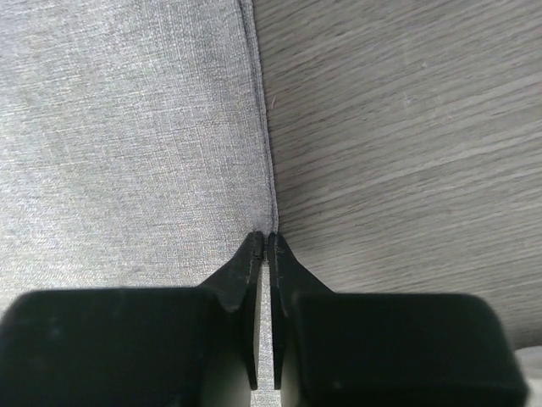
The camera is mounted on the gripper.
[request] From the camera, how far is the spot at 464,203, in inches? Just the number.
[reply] 5.2
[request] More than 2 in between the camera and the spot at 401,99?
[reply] Yes.
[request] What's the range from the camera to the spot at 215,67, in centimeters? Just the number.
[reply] 12.6
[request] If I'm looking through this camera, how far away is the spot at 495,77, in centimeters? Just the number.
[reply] 11.3
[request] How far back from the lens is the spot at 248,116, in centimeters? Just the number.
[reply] 13.1
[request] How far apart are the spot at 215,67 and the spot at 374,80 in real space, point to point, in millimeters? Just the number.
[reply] 59
